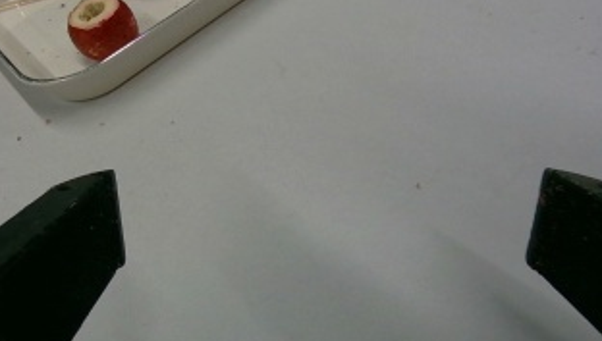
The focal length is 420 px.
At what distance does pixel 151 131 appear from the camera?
16.6 centimetres

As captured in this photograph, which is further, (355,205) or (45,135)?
(45,135)

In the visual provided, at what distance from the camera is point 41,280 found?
6.3 cm

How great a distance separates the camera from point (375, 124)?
152 mm

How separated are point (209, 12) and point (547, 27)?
0.146 meters

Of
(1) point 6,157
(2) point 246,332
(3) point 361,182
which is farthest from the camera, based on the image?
(1) point 6,157

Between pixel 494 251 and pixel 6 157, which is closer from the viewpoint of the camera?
pixel 494 251

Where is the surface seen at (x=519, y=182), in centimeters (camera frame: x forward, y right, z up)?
(13.1, 6.7, -0.3)

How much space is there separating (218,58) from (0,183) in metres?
0.103

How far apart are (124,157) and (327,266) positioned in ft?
0.299

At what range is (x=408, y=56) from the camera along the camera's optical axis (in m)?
0.170

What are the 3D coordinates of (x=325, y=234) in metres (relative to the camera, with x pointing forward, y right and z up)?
(0.130, 0.007, -0.019)

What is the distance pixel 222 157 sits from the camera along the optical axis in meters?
0.154

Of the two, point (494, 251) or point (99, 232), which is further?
point (494, 251)

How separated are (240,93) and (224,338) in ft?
0.315

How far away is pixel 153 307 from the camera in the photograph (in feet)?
0.405

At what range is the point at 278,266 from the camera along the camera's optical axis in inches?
4.95

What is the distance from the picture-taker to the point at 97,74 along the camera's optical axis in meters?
0.170

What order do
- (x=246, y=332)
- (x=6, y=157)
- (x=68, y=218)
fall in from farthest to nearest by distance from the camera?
(x=6, y=157) → (x=246, y=332) → (x=68, y=218)

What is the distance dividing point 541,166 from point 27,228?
0.447ft

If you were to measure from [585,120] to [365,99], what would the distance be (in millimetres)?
73

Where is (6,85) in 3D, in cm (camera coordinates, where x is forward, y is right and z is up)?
(20.0, -14.6, 4.2)

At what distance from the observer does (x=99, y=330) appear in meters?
0.122
